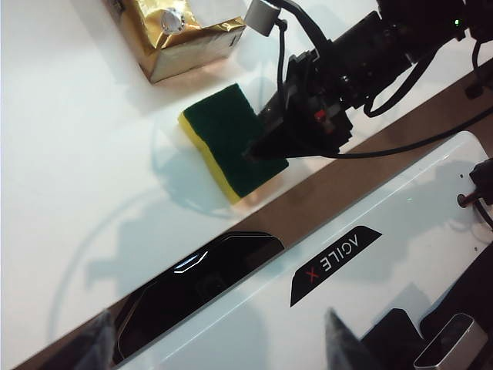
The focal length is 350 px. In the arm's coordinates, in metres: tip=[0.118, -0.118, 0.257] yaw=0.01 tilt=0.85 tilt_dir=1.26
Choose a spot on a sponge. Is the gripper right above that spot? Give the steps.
Sponge: pixel (221, 123)
Going straight down, the gripper lands at: (149, 299)
Error right in the picture ~ 0.049 m
Error up in the picture ~ 0.167 m
Picture right, in the arm's axes = (cos(yaw), sin(yaw)) = (cos(0.01), sin(0.01)) = (1.000, 0.010)
Picture up, in the arm's axes = (-sin(yaw), cos(yaw)) = (-0.010, 1.000)
Move = error right * picture right + error up * picture up = 0.049 * (1.000, 0.010) + 0.167 * (-0.010, 1.000) = (0.047, 0.167) m
Goal = tip + move = (0.118, -0.118) + (0.047, 0.167) = (0.165, 0.049) m
Distance to move = sqrt(0.047**2 + 0.167**2) = 0.173 m
Lined up (within 0.02 m)? 0.173 >= 0.02, so no
